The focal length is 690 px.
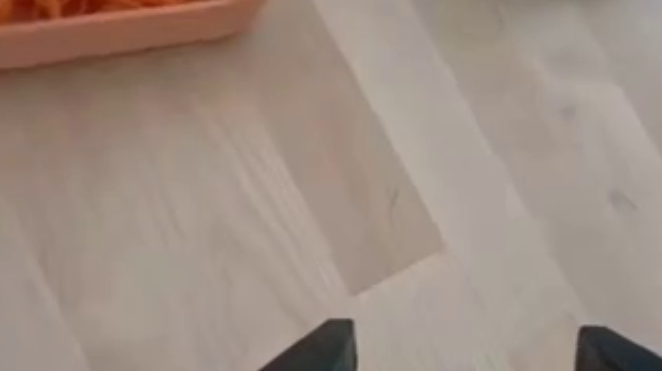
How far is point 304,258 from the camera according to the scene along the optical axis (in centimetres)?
26.0

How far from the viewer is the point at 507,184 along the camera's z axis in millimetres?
302

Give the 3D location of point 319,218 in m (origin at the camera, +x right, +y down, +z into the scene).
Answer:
(-0.004, 0.013, 0.268)

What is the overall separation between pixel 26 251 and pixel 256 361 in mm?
83

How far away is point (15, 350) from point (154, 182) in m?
0.072

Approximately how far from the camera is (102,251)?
0.239m

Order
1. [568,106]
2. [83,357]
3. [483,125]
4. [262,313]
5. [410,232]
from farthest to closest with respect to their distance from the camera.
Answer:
[568,106]
[483,125]
[410,232]
[262,313]
[83,357]

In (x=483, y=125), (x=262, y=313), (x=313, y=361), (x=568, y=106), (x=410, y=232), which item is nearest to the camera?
(x=313, y=361)

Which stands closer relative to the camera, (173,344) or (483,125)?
(173,344)

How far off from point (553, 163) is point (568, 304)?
68 millimetres

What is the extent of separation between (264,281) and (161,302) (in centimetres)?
3.6

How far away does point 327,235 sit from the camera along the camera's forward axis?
0.874 ft

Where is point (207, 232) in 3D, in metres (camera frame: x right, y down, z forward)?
(-0.044, 0.017, 0.253)

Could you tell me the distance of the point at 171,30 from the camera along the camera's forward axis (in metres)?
0.252

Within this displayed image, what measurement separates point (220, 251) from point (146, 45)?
0.080 meters

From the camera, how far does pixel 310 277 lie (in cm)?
25.8

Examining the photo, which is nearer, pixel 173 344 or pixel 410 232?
pixel 173 344

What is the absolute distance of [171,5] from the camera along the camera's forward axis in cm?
26.0

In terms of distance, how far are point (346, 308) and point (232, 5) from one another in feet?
0.381

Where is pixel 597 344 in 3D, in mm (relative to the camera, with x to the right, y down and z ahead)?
(38, 22, 92)

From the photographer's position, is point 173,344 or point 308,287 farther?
point 308,287

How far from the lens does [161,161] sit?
258 millimetres

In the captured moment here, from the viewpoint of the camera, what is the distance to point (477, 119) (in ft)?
1.019
